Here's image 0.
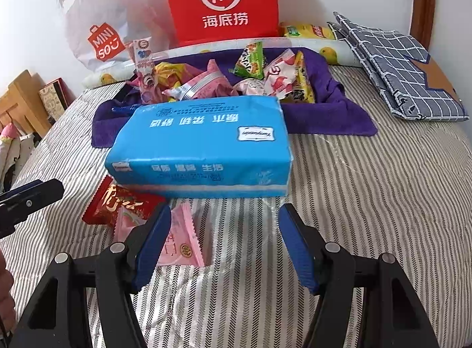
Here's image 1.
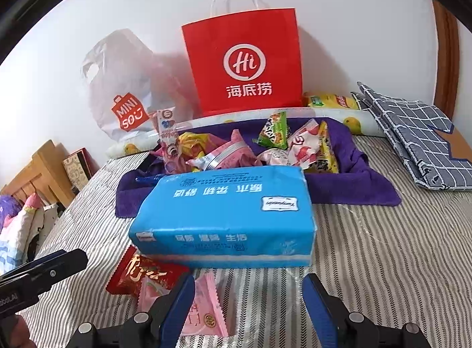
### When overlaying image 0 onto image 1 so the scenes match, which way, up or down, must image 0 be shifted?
down

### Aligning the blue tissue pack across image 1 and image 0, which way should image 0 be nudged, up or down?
down

